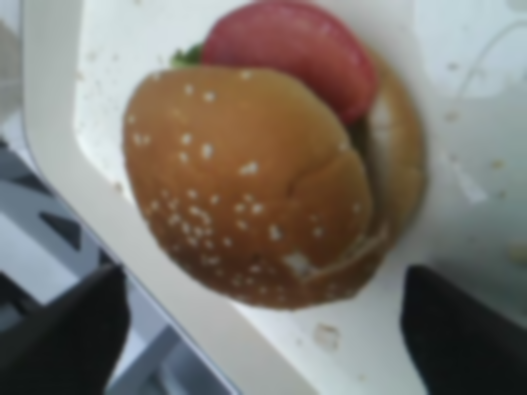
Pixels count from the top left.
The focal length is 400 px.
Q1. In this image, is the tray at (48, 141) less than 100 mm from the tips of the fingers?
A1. no

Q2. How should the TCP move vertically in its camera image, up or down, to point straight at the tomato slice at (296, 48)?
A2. Up, as the camera sees it.

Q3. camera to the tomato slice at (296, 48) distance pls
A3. The camera is 105 mm from the tomato slice at (296, 48).

